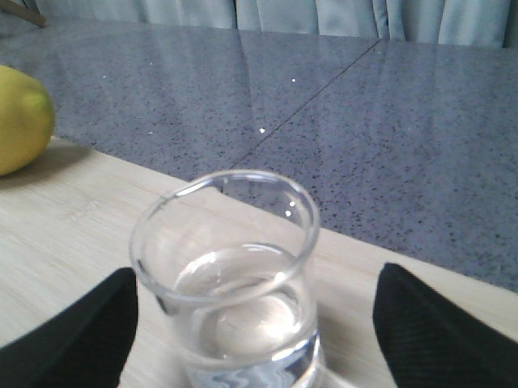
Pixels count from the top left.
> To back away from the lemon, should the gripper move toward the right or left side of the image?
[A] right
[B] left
[A] right
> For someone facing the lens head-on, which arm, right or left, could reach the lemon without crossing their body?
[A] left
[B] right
[B] right
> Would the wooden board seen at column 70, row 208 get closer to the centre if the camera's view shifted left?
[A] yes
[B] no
[A] yes
